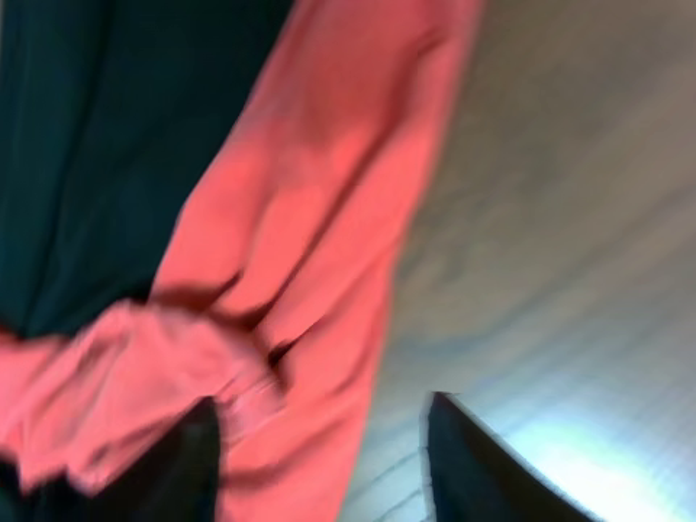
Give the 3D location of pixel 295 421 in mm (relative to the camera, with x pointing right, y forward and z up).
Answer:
(-33, 288, -99)

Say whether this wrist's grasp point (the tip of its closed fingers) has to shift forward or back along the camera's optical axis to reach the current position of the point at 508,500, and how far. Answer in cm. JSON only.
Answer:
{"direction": "back", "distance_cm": 3.6}

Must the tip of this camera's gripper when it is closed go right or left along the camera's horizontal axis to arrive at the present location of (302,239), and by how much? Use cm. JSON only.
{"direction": "left", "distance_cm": 2.2}

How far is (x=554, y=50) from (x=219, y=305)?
0.245 m

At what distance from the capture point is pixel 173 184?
308mm

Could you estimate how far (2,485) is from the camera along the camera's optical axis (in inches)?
13.84

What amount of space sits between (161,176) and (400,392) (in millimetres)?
210

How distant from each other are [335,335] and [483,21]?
0.652 feet

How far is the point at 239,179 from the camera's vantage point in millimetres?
290

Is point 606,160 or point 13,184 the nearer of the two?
point 606,160

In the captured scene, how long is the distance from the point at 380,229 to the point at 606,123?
13.4 centimetres

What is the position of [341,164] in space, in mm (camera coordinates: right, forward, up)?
(-4, 277, 57)

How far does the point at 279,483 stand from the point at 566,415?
0.176 m

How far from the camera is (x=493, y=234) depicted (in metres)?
0.273

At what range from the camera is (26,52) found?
330 millimetres

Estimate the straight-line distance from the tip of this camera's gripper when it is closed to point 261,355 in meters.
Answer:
0.200

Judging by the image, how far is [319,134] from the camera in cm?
27.6

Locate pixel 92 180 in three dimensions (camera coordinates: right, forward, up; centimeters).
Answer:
(-18.4, 32.7, 5.8)

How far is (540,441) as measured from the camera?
0.275 metres

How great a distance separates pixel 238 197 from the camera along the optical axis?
29.2 cm

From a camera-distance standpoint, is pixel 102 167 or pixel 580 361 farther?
pixel 102 167

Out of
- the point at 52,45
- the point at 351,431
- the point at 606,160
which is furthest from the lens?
the point at 52,45

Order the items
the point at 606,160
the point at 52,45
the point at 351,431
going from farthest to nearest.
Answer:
the point at 52,45 → the point at 351,431 → the point at 606,160

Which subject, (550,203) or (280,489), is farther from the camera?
(280,489)

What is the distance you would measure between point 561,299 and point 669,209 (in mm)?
71

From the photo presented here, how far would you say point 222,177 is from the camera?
0.960 feet

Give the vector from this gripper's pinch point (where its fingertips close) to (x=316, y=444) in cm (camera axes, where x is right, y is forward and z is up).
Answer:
(-1.4, 19.6, -7.9)
